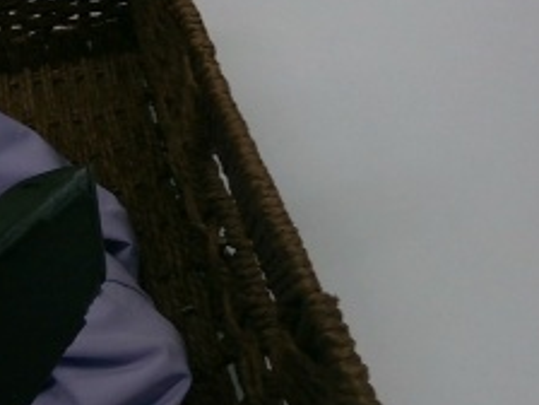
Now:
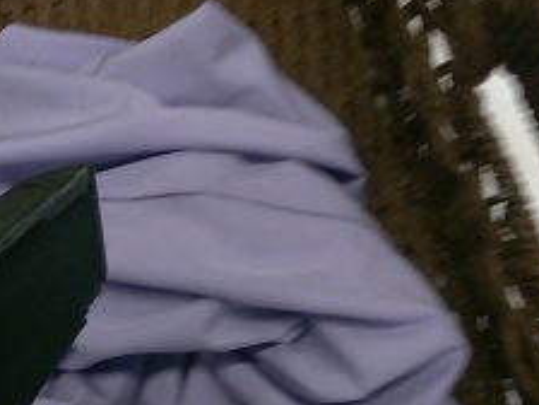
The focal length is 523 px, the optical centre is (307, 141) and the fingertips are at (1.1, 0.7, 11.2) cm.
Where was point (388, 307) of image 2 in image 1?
[117, 344]
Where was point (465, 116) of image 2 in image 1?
[203, 181]
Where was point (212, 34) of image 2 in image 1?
out of view
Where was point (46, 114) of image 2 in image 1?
out of view
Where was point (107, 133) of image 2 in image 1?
out of view
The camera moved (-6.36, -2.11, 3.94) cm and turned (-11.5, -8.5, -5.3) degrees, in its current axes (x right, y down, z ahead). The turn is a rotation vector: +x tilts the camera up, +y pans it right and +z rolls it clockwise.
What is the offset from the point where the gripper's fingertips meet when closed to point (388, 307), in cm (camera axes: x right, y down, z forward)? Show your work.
Same point in image 1: (117, 344)
Lens distortion: small
With the camera's turn undone = (117, 344) rotated by (11.5, 8.5, 5.3) degrees = (197, 212)
Parallax in x = 197 − 388 = -191 px
Pixels from centre = 197 − 307 = -110 px
Depth = (focal length × move right − pixels from centre × move ahead) / parallax = (523 × (-6.36) − (-110) × 3.94) / (-191) = (-3326.28 − (-433.4)) / (-191) = -2892.88 / (-191) = 15.1 cm
Right of the camera = (x − centre x) × depth / focal length = (388 − 307) × 15.1 / 523 = 2.3 cm
Down from the camera = (y − centre y) × depth / focal length = (307 − 141) × 15.1 / 523 = 4.8 cm
Offset = (right, down, depth) − fingertips = (2.3, 4.8, 15.1) − (1.1, 0.7, 11.2) = (1.2, 4.1, 3.9) cm
Is that point where the fingertips would close? no
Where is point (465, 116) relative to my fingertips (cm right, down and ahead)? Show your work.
Same point in image 1: (203, 181)
Lens distortion: small
With the camera's turn undone = (203, 181) rotated by (11.5, 8.5, 5.3) degrees = (283, 70)
Parallax in x = 283 − 465 = -182 px
Pixels from centre = 283 − 307 = -24 px
Depth = (focal length × move right − pixels from centre × move ahead) / parallax = (523 × (-6.36) − (-24) × 3.94) / (-182) = (-3326.28 − (-94.56)) / (-182) = -3231.72 / (-182) = 17.8 cm
Right of the camera = (x − centre x) × depth / focal length = (465 − 307) × 17.8 / 523 = 5.4 cm
Down from the camera = (y − centre y) × depth / focal length = (116 − 141) × 17.8 / 523 = -0.9 cm
Offset = (right, down, depth) − fingertips = (5.4, -0.9, 17.8) − (1.1, 0.7, 11.2) = (4.3, -1.6, 6.6) cm
Is that point where the fingertips would close? no
